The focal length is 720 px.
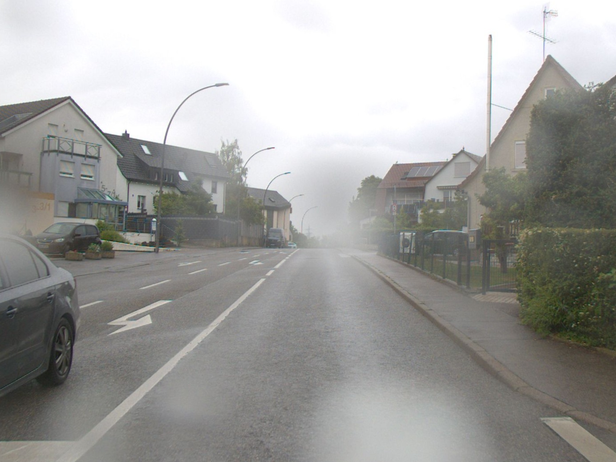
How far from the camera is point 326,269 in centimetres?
2492

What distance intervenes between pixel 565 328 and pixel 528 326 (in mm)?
794

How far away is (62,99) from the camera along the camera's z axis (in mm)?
55925

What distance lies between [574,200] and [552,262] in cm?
271

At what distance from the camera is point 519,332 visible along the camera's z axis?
365 inches

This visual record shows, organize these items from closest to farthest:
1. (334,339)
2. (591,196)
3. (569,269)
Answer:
(569,269), (334,339), (591,196)

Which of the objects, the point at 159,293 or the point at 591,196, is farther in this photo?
the point at 159,293

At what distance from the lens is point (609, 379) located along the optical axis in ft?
21.9

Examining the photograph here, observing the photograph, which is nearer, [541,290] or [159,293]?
[541,290]

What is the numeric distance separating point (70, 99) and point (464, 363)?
53524 mm

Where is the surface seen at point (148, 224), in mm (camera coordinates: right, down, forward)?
(-14563, -602, 66461)

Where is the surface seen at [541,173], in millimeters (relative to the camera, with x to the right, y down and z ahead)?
(3950, -924, 11995)

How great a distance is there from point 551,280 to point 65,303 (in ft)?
19.5

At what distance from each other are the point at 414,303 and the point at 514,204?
976 centimetres

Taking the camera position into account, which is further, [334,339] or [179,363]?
[334,339]

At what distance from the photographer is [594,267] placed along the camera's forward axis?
8267mm

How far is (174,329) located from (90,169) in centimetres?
4799

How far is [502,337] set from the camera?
8965 millimetres

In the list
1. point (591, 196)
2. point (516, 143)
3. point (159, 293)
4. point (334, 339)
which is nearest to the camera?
point (334, 339)

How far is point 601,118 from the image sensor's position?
37.5ft

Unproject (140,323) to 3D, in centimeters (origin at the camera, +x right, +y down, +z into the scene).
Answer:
(-256, 136, 1119)

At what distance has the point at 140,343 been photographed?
9288 mm

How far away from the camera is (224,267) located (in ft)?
87.0
